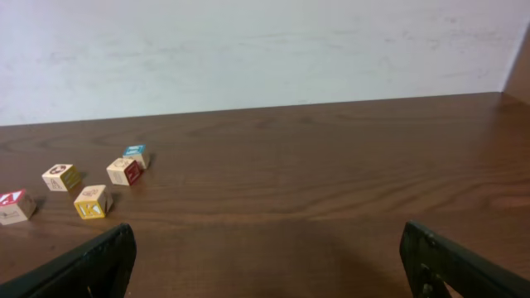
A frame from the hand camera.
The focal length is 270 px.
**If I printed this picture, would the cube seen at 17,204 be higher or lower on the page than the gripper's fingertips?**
In the picture, the cube seen at 17,204 appears higher than the gripper's fingertips.

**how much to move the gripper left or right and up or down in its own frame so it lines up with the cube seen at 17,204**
You'd move 31.0 centimeters to the left and 13.3 centimeters down.

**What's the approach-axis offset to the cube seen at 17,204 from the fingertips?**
The cube seen at 17,204: 20.2 centimeters.

